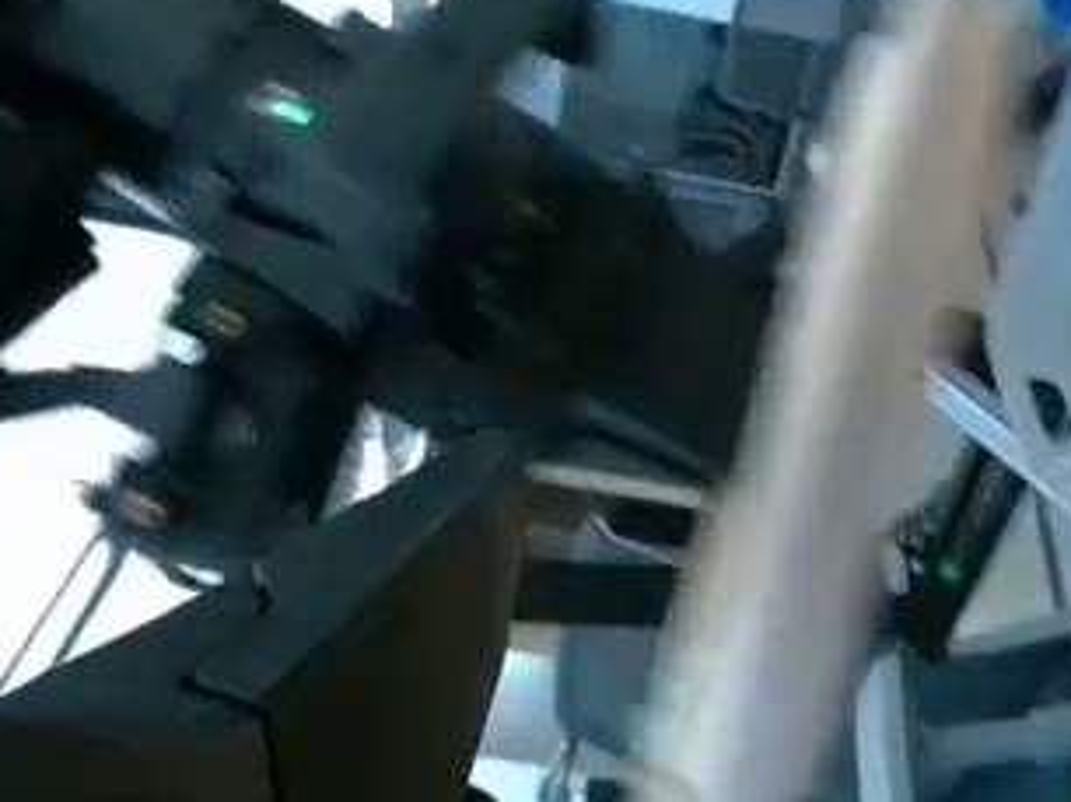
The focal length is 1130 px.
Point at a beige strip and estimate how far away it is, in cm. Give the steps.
Location: (827, 446)
Edge pixels: (743, 430), (913, 484)
Apparent size = sqrt((913 - 743)**2 + (484 - 430)**2) = 178 px
Real size ~ 2.3 cm
Depth = focal length * real size / apparent size = 1130 * 2.3 / 178 = 14.6 cm
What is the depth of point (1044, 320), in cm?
54.2
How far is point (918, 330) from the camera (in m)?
0.136
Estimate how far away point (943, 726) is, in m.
1.159
